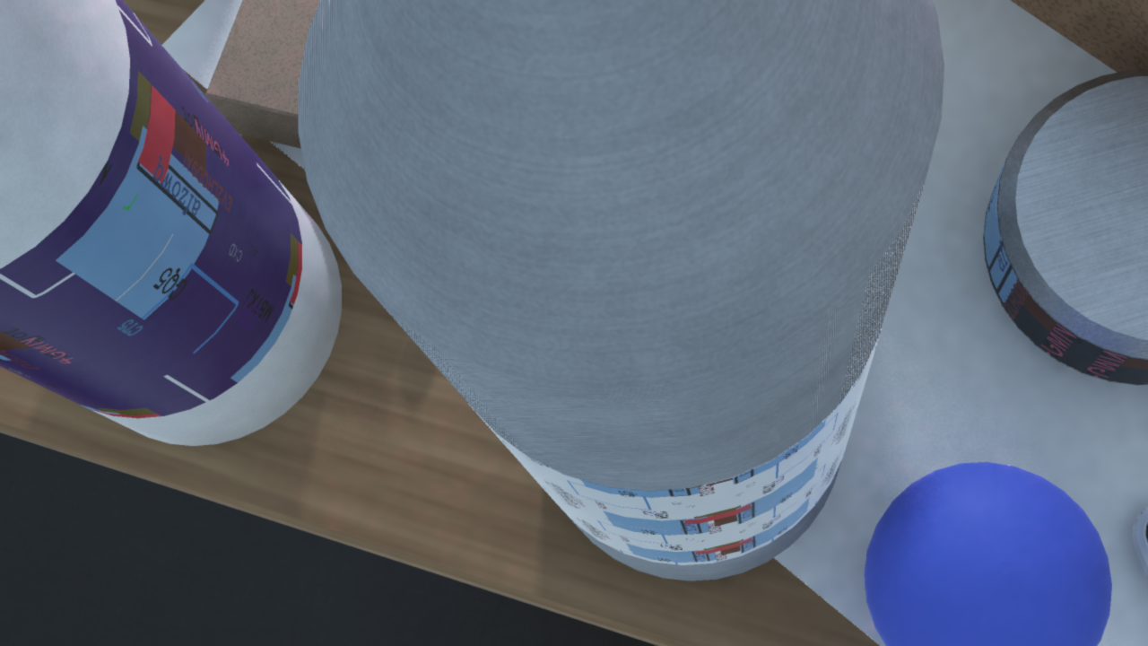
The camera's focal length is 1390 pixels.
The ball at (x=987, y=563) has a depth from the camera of 32.9 cm.
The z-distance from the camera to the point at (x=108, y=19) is 28.5 cm.
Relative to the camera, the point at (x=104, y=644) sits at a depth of 117.4 cm.
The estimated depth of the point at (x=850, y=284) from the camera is 17.5 cm.
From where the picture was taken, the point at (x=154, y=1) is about 47.8 cm away.
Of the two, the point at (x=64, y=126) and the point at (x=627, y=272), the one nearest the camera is the point at (x=627, y=272).
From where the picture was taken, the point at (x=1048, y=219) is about 37.8 cm away.
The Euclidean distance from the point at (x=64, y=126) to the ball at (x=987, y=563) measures 22.7 cm.
